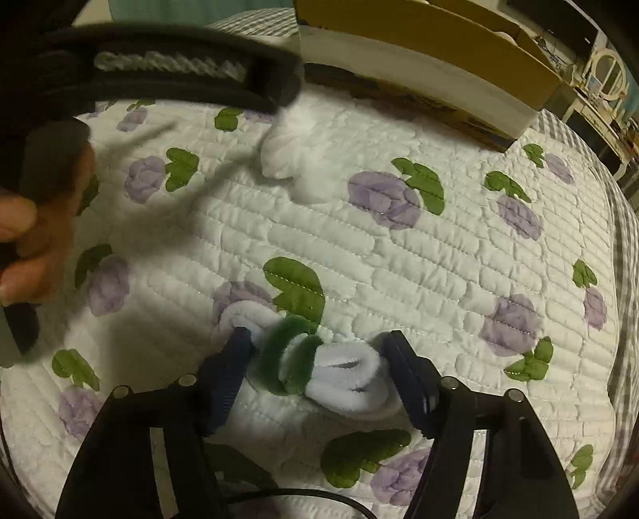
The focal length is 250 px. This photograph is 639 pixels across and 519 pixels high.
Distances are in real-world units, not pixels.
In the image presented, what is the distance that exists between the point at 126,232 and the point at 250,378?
0.432 ft

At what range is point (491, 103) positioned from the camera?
0.125 metres

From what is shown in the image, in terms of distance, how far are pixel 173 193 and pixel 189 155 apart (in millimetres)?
36

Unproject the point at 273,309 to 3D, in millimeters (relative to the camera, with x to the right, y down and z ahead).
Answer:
(-23, 21, 120)

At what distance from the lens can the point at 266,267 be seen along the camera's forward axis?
0.416 ft

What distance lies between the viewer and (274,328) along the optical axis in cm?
11.2

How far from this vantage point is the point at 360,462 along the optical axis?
9.1cm

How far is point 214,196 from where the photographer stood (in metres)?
0.144

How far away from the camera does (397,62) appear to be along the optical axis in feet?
0.439

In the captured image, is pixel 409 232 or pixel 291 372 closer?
pixel 291 372

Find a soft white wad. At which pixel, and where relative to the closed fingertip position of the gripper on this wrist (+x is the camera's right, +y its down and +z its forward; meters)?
(288, 148), offset (-0.018, -0.103, -0.004)

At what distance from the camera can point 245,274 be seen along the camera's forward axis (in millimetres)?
126

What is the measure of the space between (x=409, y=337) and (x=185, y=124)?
23.8 cm

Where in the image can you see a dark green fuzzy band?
(291, 363)

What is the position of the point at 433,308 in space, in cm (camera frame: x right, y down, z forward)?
(6.1, 2.1, 12.0)

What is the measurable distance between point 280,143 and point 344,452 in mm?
165

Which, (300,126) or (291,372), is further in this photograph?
(300,126)

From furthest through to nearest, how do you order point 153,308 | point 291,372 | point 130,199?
point 130,199 > point 153,308 > point 291,372

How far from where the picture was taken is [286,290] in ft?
0.404
